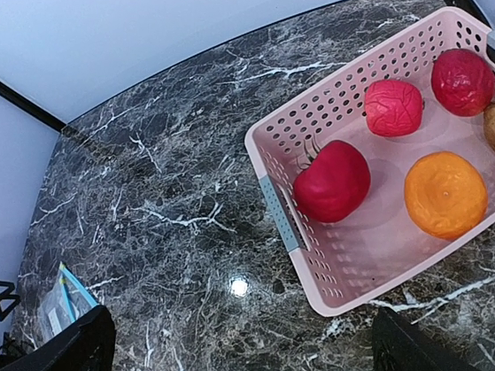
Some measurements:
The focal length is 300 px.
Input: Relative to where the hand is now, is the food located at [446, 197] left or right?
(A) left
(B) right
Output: (B) right
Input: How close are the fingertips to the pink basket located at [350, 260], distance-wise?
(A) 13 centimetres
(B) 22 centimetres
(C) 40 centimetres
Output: (B) 22 centimetres
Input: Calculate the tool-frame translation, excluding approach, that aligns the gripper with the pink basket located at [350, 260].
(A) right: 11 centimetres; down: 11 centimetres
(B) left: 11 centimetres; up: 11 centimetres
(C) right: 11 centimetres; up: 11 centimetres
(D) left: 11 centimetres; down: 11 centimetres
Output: (A) right: 11 centimetres; down: 11 centimetres
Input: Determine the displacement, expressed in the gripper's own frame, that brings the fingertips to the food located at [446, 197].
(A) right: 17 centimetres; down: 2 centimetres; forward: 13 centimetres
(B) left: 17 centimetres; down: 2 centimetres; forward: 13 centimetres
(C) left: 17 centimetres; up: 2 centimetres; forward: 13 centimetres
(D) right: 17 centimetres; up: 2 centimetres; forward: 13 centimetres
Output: (A) right: 17 centimetres; down: 2 centimetres; forward: 13 centimetres
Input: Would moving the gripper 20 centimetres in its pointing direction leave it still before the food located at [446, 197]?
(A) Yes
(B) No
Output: (B) No
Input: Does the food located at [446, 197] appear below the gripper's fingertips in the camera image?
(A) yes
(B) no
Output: (B) no
